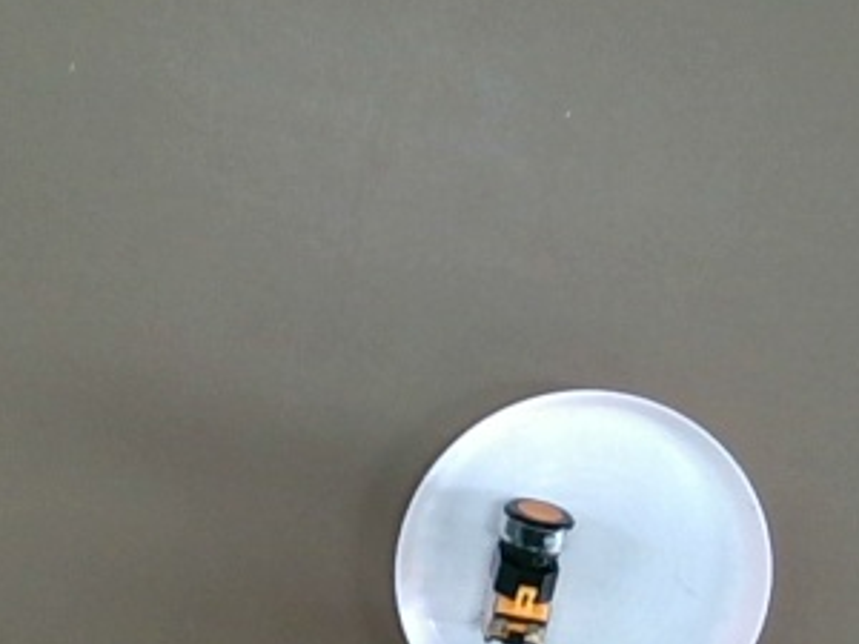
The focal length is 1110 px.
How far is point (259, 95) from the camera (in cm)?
53.8
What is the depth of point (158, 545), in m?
0.567
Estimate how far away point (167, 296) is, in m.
0.551
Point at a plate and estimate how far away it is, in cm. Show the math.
Pixel: (665, 559)
Edge pixels: (396, 572), (771, 572)
Size in the image = 771 - 396 = 375 px
Real size ≈ 18.6 cm
Distance from the camera = focal length · real size / size in the image = 1110 · 18.6 / 375 = 55.1 cm
